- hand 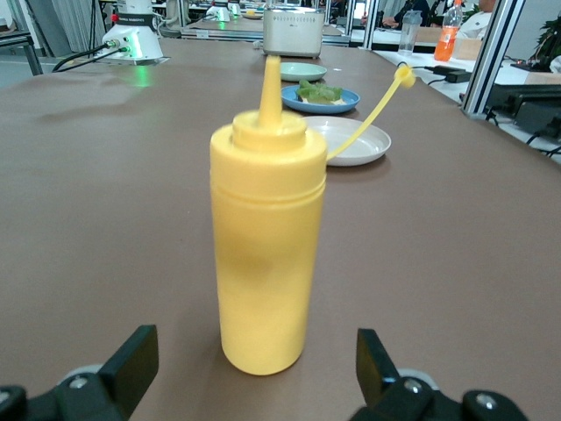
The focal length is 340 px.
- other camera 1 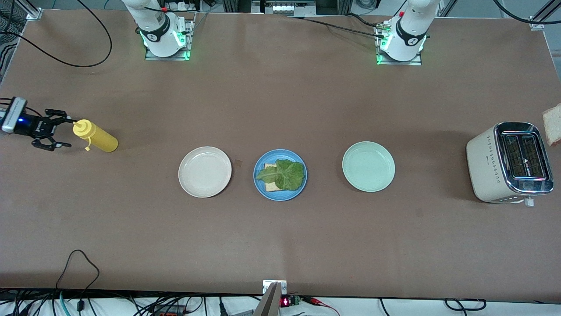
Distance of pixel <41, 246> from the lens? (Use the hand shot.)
Looking through the camera, pixel <41, 246> is about 34.7 cm away.
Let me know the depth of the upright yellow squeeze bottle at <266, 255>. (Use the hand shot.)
The camera sees the upright yellow squeeze bottle at <266, 255> at a depth of 17.5 cm.
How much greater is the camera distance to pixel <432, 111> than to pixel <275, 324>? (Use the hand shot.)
The difference in camera distance, pixel <432, 111> minus pixel <275, 324>, is 63.1 cm.
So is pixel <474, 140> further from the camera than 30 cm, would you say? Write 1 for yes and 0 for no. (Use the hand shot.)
1
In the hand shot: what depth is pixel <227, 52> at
Judging by eye, pixel <227, 52> is 146.3 cm from the camera.
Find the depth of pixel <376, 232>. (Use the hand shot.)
The camera is separated from pixel <376, 232> by 39.1 cm.
